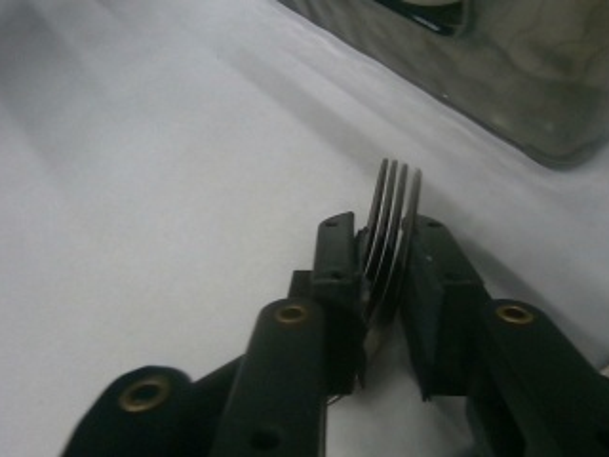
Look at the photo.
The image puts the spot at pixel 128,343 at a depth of 136 millimeters.
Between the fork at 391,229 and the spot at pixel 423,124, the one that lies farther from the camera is the spot at pixel 423,124.
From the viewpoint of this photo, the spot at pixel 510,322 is 64 millimeters away.
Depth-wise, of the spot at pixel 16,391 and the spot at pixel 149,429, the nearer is the spot at pixel 149,429.
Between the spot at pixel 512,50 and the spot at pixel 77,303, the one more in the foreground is the spot at pixel 512,50.
